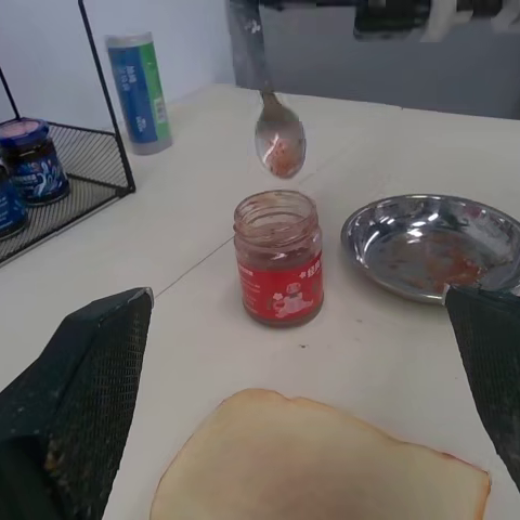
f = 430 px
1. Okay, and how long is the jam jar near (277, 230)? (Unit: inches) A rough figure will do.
Best guess, 4 in.
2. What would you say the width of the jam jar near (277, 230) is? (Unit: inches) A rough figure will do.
About 2 in, judging by the image.
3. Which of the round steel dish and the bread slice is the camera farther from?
The round steel dish, it's more distant.
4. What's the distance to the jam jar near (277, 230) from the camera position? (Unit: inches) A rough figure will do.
The camera is 10 in from the jam jar near (277, 230).
